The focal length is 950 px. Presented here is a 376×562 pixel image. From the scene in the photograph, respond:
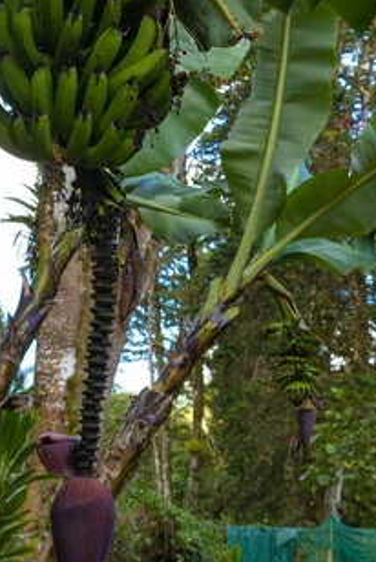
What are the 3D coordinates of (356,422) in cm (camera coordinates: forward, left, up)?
(933, -163, -136)

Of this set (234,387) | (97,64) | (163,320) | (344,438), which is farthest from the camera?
(163,320)

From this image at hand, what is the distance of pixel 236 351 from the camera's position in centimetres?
1395

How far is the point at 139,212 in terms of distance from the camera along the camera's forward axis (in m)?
4.53

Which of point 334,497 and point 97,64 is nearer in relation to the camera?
point 97,64

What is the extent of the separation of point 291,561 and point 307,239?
19.9 feet

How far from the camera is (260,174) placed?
13.6 ft

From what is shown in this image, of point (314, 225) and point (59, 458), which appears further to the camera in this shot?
point (314, 225)

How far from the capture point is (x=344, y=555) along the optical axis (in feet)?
31.2

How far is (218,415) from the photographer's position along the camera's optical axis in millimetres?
14691

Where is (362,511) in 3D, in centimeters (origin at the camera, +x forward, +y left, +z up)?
(1470, -263, -347)

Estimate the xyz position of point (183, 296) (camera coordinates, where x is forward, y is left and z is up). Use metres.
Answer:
(14.40, 0.07, -0.23)

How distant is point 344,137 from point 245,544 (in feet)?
17.7

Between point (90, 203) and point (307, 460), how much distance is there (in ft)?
38.1

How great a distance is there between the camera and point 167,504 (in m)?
9.24

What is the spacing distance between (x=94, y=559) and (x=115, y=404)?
2163 centimetres

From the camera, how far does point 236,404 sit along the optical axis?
13.8 m

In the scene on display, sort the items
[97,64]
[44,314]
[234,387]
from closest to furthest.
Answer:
[97,64]
[44,314]
[234,387]

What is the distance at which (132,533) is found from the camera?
338 inches

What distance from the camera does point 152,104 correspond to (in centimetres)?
180

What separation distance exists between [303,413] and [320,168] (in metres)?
8.45

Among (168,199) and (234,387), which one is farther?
(234,387)

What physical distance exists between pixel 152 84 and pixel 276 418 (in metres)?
12.1
